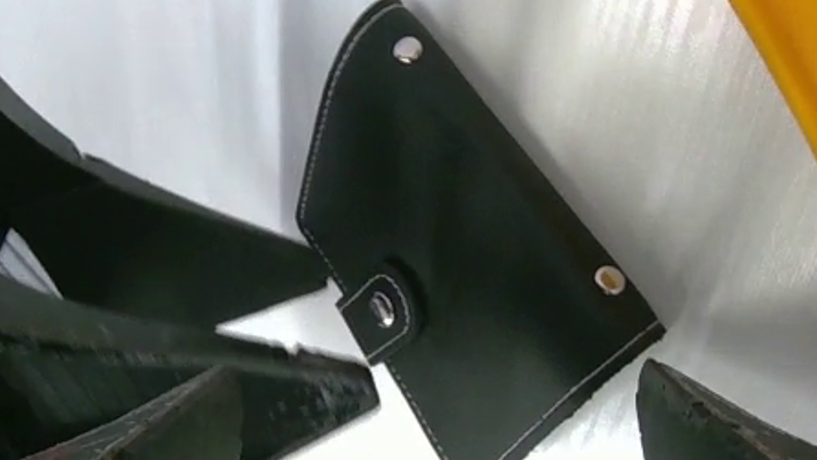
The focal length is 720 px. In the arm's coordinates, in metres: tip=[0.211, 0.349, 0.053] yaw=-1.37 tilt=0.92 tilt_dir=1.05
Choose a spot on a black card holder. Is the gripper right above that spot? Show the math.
Black card holder: pixel (499, 314)
Going straight down, the gripper lands at: (516, 348)
Offset right in the picture ≈ -0.006 m
Offset up in the picture ≈ 0.007 m
Picture right, in the arm's axes = (cos(yaw), sin(yaw)) = (cos(-1.37), sin(-1.37)) = (0.199, -0.980)
Picture up, in the arm's axes = (-sin(yaw), cos(yaw)) = (0.980, 0.199)
Move = offset right * picture right + offset up * picture up = -0.006 * (0.199, -0.980) + 0.007 * (0.980, 0.199) = (0.006, 0.007) m
New position = tip + move = (0.211, 0.349) + (0.006, 0.007) = (0.217, 0.356) m
Length of the move = sqrt(0.006^2 + 0.007^2) = 0.009 m
Lined up (within 0.02 m)? 0.009 < 0.02, so yes
